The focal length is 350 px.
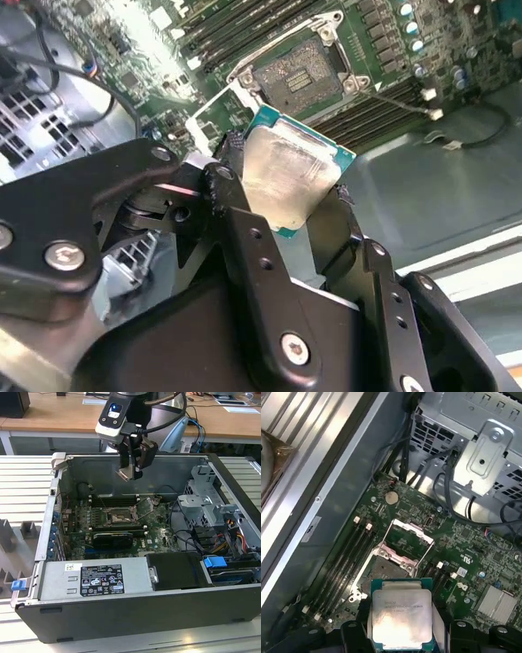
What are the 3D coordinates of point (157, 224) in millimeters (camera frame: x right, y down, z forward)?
(-30, 8, 103)

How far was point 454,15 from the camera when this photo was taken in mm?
261

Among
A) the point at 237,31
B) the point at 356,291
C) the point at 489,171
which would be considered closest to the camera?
the point at 356,291

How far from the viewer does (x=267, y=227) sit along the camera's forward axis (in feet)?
0.298

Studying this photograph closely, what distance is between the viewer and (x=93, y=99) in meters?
0.317

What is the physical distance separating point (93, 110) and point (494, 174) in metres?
0.330

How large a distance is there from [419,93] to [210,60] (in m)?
0.171

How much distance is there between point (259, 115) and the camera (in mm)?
135

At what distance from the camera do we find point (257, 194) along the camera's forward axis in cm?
15.0

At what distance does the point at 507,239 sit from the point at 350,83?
0.162 metres

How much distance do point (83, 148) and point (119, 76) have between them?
85 millimetres

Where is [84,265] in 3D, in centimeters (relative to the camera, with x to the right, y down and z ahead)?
(-3.1, 1.2, 6.2)

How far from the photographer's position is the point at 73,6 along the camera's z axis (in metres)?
0.262

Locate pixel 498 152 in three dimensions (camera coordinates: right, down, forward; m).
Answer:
(0.168, -0.031, 0.248)

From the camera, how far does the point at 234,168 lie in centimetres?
12.7

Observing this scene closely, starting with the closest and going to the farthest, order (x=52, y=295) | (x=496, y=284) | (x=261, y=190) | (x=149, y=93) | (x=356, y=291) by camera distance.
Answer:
(x=52, y=295) < (x=356, y=291) < (x=261, y=190) < (x=496, y=284) < (x=149, y=93)

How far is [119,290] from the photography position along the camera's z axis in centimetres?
32.4

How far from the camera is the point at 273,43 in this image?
272mm

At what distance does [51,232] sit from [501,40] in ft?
1.068

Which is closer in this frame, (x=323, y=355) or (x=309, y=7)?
(x=323, y=355)

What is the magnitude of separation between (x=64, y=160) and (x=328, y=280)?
0.900ft

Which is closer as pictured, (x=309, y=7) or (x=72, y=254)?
(x=72, y=254)
